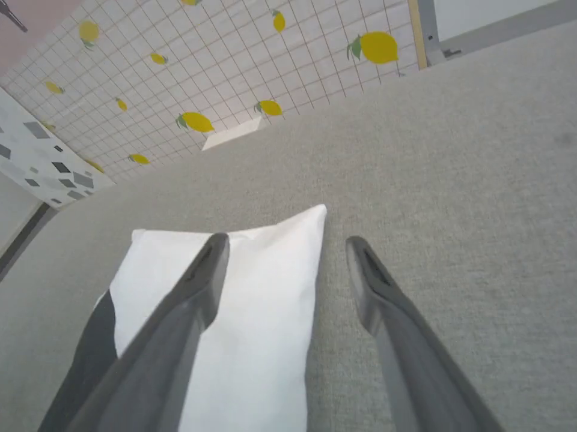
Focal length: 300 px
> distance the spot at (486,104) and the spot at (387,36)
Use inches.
The distance is about 23.5 inches.
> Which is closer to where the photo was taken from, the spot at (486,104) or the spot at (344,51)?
The spot at (486,104) is closer to the camera.
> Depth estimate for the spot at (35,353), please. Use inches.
11.8 inches.
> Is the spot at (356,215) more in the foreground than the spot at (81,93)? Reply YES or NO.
YES.
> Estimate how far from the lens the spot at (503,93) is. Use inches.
I'd say 9.6 inches.
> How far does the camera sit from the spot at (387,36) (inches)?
Its depth is about 28.5 inches.
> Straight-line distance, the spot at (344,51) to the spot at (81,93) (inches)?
Estimated: 34.0 inches.
